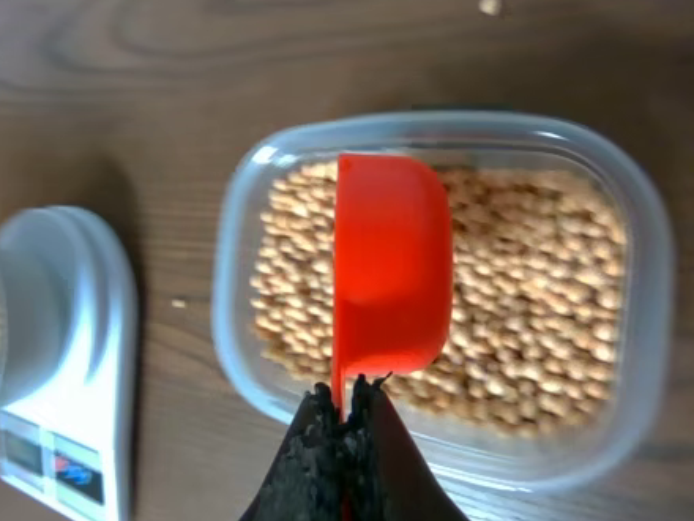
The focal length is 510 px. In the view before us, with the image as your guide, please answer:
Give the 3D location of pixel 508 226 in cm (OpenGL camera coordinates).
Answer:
(5.9, 1.3, -19.0)

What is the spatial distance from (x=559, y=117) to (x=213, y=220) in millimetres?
202

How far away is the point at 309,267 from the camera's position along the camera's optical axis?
0.702ft

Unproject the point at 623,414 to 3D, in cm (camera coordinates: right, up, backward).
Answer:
(7.8, -4.3, -14.6)

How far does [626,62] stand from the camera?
0.676 ft

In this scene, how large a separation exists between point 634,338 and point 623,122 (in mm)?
102

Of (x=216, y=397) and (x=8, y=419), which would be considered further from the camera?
(x=8, y=419)

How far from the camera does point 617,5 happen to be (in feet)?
0.683

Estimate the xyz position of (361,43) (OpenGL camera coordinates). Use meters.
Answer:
(0.008, 0.114, -0.267)

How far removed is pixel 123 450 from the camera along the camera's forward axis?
0.339 m

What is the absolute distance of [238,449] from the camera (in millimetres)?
304

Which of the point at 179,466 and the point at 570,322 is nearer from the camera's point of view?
the point at 570,322

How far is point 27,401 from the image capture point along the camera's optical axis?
371mm

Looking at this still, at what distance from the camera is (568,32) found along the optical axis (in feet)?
0.713

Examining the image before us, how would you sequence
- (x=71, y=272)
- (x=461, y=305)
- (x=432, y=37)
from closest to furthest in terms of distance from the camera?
1. (x=461, y=305)
2. (x=432, y=37)
3. (x=71, y=272)

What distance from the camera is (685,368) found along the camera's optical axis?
0.195 metres

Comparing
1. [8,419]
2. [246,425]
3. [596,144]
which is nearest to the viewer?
[596,144]

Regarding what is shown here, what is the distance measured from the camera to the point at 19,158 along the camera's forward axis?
0.436 metres

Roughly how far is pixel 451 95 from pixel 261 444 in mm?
216

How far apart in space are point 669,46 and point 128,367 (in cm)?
34.1

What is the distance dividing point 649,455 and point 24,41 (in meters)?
0.538

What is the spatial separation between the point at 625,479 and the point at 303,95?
9.32 inches

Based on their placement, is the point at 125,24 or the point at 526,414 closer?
the point at 526,414
